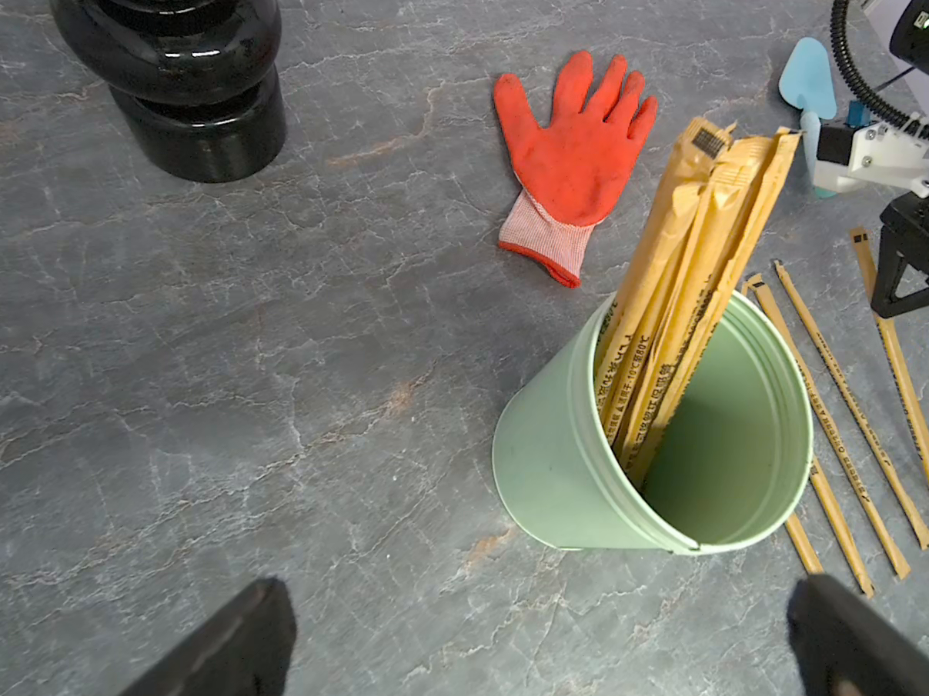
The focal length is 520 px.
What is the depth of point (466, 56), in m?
0.45
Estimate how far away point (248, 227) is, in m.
0.34
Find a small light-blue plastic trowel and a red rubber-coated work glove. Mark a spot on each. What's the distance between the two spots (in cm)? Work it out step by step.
Small light-blue plastic trowel: at (804, 84), depth ≈ 56.1 cm
Red rubber-coated work glove: at (573, 161), depth ≈ 42.5 cm
Gap across the image ≈ 28.5 cm
Depth gap = 56.1 − 42.5 = 13.6 cm
Distance = √(gap across the image² + depth gap²) = √(28.5² + 13.6²) = 31.6 cm
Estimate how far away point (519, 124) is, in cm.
42.2
